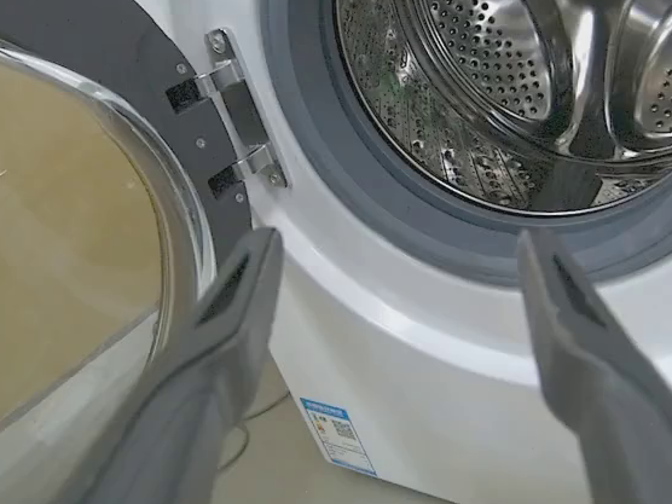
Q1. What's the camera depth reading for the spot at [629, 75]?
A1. ~64.7 cm

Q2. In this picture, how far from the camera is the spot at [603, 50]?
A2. ~65.1 cm

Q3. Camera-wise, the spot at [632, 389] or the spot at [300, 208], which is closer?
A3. The spot at [632, 389]

